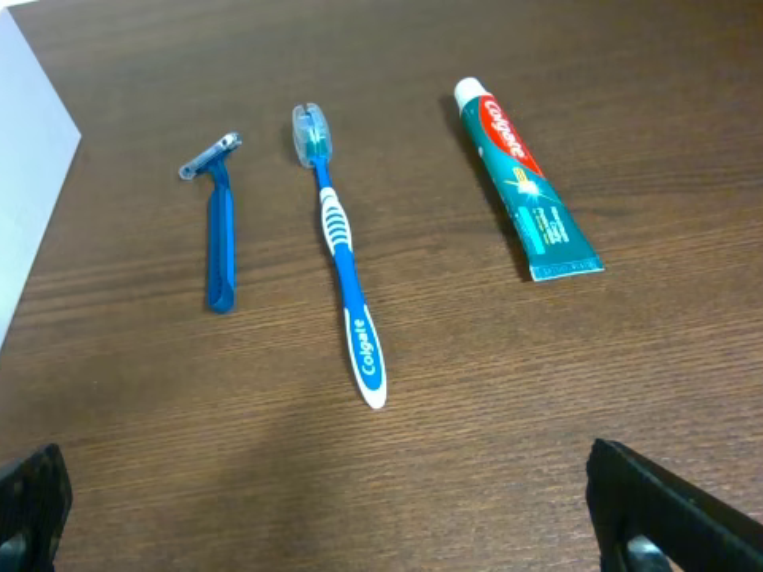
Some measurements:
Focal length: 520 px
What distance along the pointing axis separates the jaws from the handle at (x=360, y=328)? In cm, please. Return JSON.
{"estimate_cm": 13.3}
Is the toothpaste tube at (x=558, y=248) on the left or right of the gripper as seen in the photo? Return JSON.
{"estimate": "right"}
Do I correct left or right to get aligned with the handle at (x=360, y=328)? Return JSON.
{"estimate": "right"}
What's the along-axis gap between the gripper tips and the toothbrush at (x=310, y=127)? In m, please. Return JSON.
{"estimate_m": 0.244}
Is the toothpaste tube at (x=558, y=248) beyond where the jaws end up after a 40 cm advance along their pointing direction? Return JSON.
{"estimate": false}
